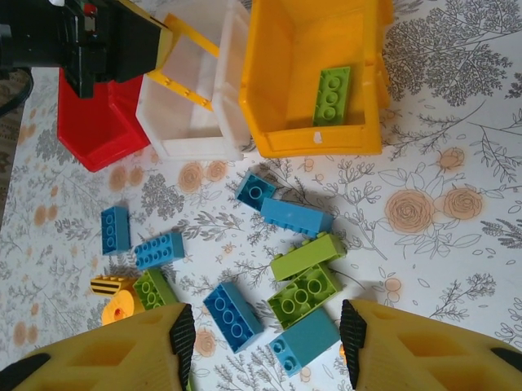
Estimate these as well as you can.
From the camera's view, which side of the green brick at column 334, row 81 faces away from the blue brick at column 238, row 323, right or left, so a sideways reach there won't hit the blue brick at column 238, row 323?
Right
Should someone who says the green brick at column 334, row 81 appears right of the gripper in the wrist camera view be corrected?
No
